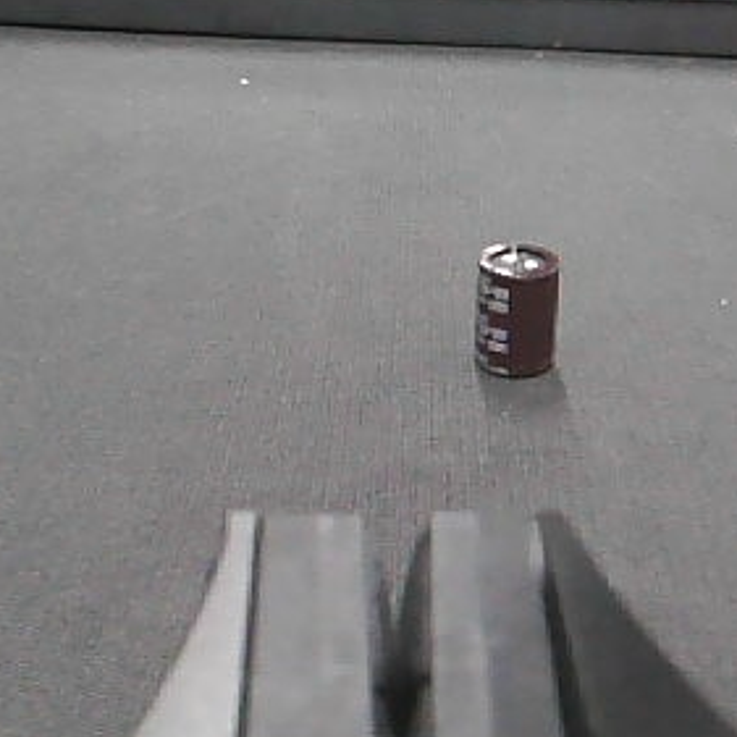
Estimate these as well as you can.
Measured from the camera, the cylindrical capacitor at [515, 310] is 18.1 in away.
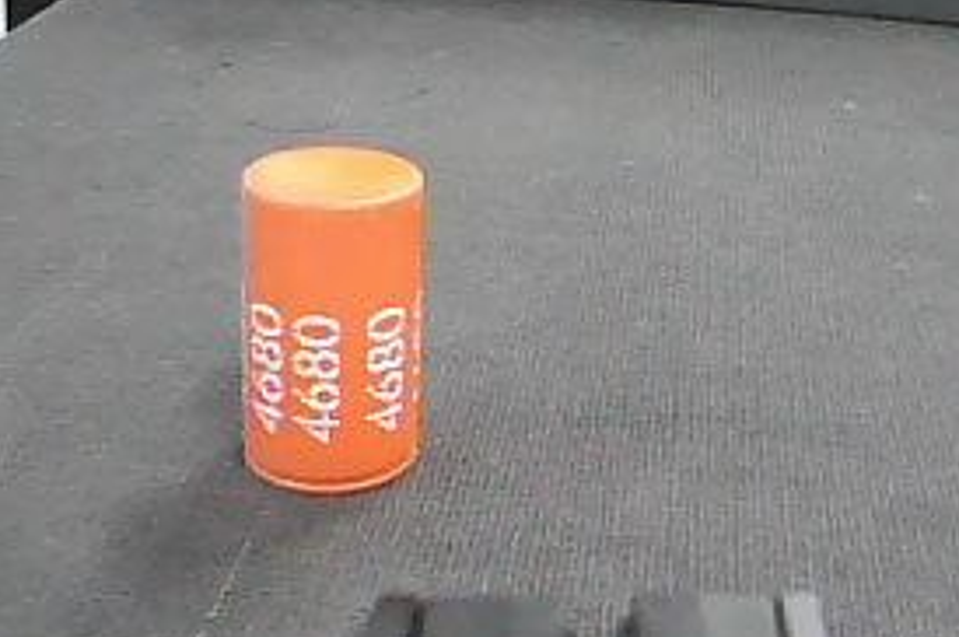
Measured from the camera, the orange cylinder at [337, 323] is 16.8 in away.
